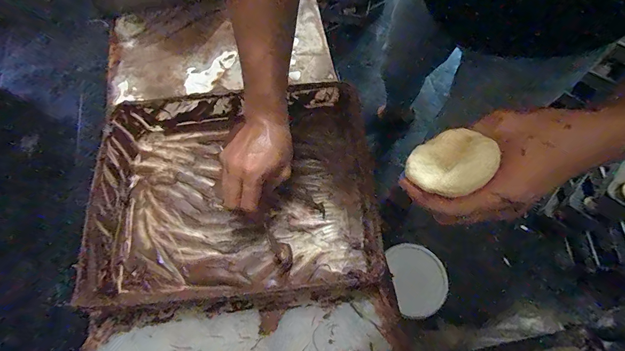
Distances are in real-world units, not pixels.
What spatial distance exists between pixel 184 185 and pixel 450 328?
39.2cm

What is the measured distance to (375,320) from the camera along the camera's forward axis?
1.191ft

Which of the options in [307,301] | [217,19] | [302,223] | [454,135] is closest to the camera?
[454,135]

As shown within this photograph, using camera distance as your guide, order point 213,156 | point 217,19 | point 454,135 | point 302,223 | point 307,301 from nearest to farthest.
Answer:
point 454,135 < point 307,301 < point 302,223 < point 213,156 < point 217,19

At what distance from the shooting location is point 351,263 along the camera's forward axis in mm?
429

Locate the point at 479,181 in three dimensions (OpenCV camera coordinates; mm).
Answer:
(125, 5, 243)

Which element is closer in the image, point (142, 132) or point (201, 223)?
point (201, 223)

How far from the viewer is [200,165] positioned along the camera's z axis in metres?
0.501

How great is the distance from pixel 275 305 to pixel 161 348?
0.134 metres

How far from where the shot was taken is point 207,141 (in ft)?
1.700

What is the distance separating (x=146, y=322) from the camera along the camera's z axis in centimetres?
39.9

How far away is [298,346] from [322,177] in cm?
22.7

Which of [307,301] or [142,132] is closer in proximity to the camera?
[307,301]

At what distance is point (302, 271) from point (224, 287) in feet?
0.336

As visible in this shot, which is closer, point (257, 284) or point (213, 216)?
point (257, 284)

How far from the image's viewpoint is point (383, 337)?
0.343 m

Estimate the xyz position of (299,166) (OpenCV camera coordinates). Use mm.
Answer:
(-19, -13, 488)

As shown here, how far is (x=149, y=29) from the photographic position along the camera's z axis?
62.0cm

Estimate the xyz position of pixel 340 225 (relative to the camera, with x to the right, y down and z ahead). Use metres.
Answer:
(0.038, 0.070, 0.453)

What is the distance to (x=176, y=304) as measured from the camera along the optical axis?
413mm

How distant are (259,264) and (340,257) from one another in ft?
0.355

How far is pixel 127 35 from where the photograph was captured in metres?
0.610

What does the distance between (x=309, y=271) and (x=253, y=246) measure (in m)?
0.086
